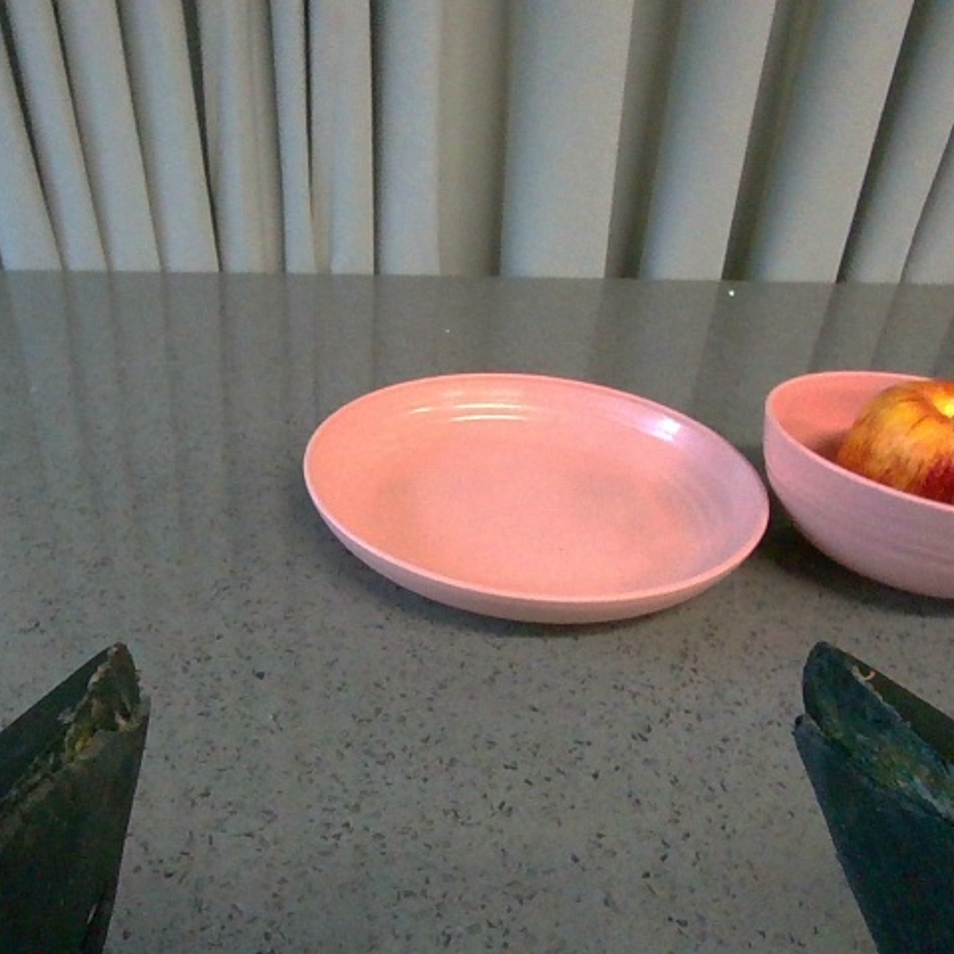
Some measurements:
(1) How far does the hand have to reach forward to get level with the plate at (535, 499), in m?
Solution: To be level with the plate at (535, 499), the gripper must still advance 0.234 metres.
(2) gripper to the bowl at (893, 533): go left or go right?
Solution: To center on the bowl at (893, 533), the arm must translate right.
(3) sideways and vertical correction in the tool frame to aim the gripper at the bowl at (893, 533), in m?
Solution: In the gripper frame, pointing the fingers straight at the bowl at (893, 533) calls for a shift of 0.168 metres to the right and 0.081 metres down.
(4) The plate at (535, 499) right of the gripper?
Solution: yes
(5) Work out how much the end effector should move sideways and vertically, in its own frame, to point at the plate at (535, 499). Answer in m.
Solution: To center the plate at (535, 499) on the tool axis, the gripper moves 0.060 metres to the right and 0.116 metres down.
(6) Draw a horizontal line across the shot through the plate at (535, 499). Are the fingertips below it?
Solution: Yes.
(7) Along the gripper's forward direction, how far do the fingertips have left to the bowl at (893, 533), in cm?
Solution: The gripper's remaining advance to be level with the bowl at (893, 533) is 15.1 centimetres.
